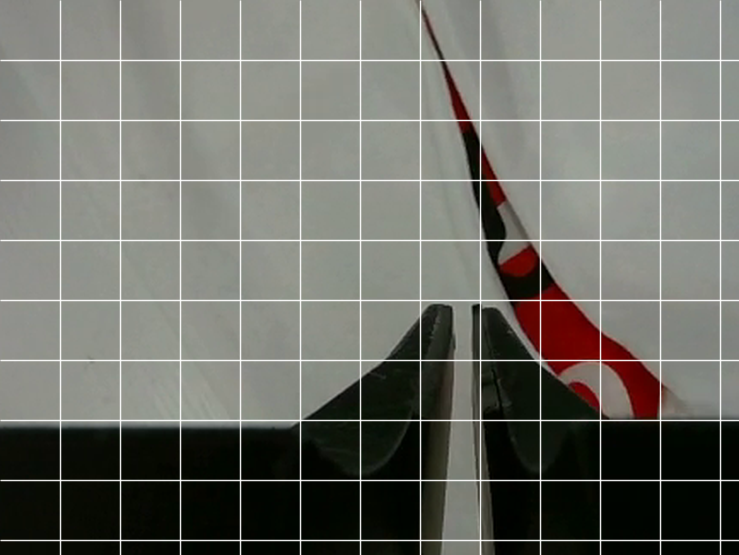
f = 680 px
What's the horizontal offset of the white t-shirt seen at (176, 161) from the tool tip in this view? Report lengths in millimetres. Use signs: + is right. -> -95
